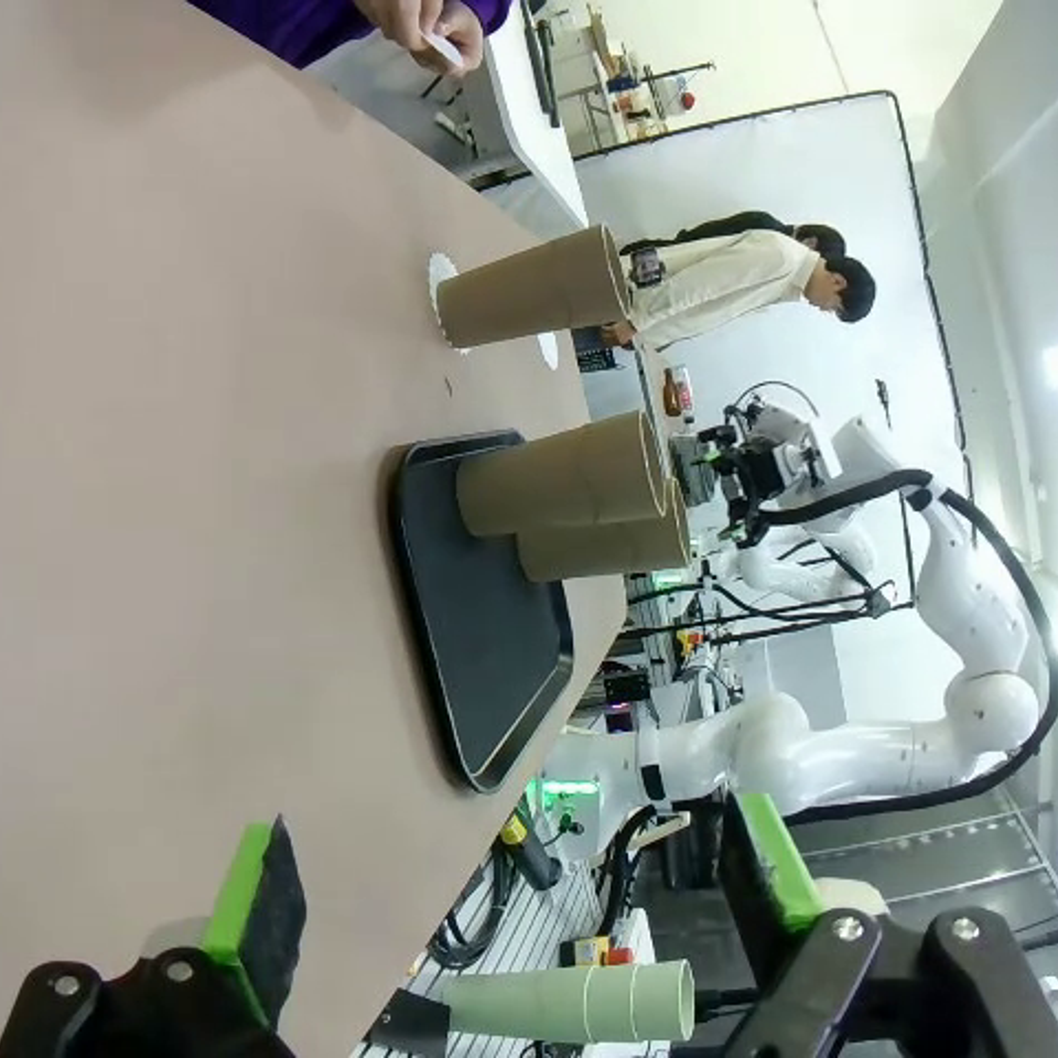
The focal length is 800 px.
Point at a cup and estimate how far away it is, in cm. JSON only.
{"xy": [558, 285], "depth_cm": 63.7}
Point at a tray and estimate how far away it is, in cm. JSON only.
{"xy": [494, 638], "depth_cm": 66.3}
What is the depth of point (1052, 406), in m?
3.098
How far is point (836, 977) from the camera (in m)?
0.088
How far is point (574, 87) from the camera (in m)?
3.773
